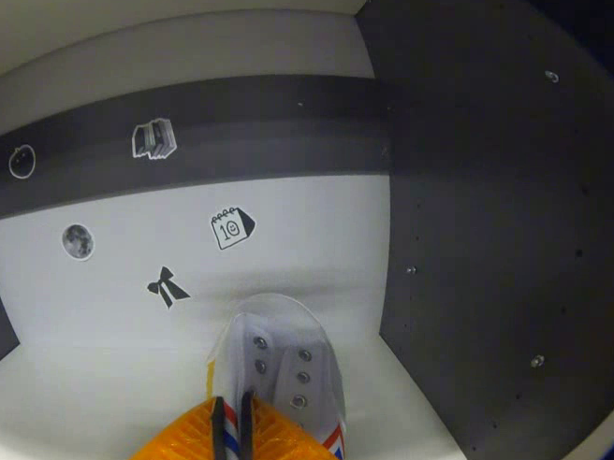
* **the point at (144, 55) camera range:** 212 millimetres.
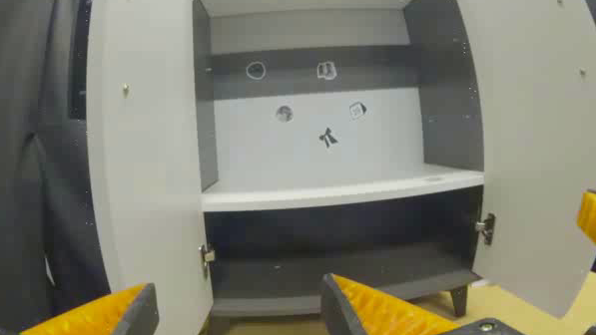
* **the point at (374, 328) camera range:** 108 millimetres.
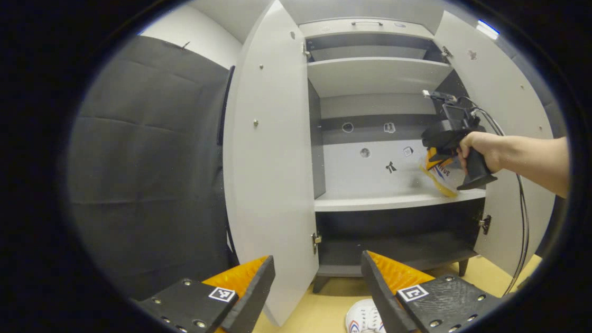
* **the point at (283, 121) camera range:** 268 millimetres.
